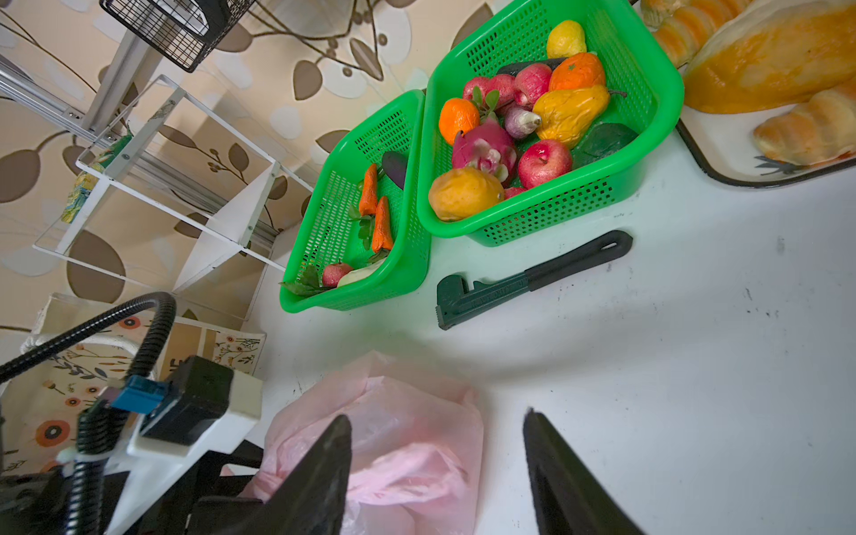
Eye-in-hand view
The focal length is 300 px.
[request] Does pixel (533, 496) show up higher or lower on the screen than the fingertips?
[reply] Pixel (533, 496) is lower in the photo.
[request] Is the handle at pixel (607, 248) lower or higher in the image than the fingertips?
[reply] In the image, the handle at pixel (607, 248) appears higher than the fingertips.
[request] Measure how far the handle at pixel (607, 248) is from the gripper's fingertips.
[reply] The fingertips are 26.8 centimetres from the handle at pixel (607, 248).
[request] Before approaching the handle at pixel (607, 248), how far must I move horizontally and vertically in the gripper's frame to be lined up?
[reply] The in-plane displacement from the gripper axis to the handle at pixel (607, 248) amounts to 16.9 centimetres to the right and 3.5 centimetres down.
